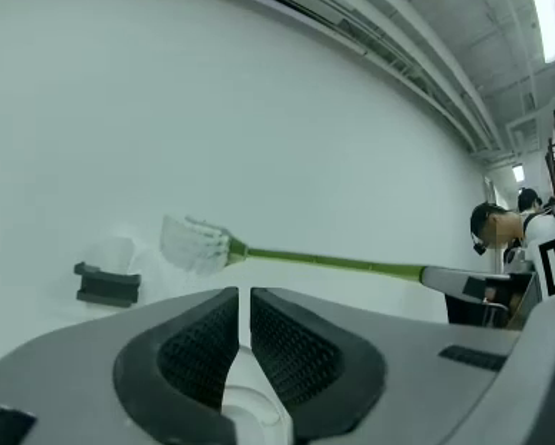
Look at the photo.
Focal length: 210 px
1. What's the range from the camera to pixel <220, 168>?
roughly 72.3 cm
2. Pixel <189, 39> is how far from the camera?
roughly 66.3 cm
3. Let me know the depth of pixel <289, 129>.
roughly 88.3 cm
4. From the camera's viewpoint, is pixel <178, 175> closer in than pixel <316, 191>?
yes
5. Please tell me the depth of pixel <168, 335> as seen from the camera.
roughly 6.6 cm
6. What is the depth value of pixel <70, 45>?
roughly 41.5 cm
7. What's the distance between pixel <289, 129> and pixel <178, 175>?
roughly 51.7 cm
